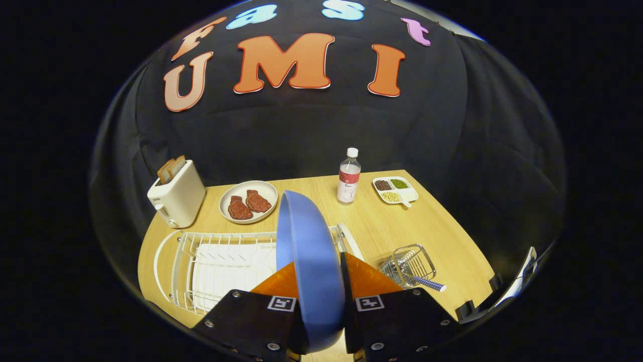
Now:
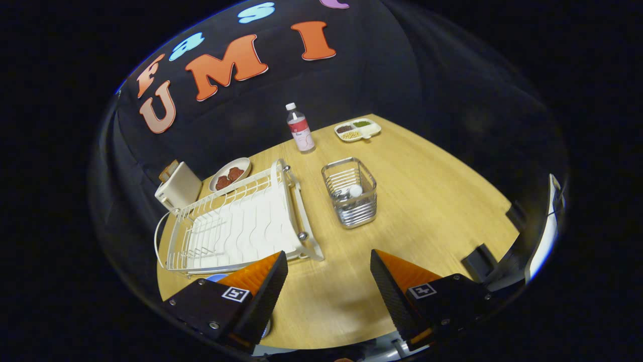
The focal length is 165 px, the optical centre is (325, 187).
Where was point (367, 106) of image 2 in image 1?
[399, 159]
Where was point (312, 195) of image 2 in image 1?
hidden
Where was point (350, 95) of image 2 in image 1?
[392, 144]
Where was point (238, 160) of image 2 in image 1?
[260, 183]
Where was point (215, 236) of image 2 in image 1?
[229, 279]
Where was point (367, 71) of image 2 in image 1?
[417, 124]
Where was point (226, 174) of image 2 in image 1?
[242, 195]
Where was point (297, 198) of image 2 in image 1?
hidden
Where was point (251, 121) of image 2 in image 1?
[285, 141]
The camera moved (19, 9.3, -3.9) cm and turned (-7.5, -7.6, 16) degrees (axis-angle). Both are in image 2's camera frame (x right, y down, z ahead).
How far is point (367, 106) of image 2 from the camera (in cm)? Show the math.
Same point in image 1: (399, 159)
Lens distortion: too large to triangulate
Depth by eye ≈ 70.4 cm
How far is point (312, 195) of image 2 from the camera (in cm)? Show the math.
Same point in image 1: hidden, so can't triangulate
Depth by eye ≈ 38.3 cm
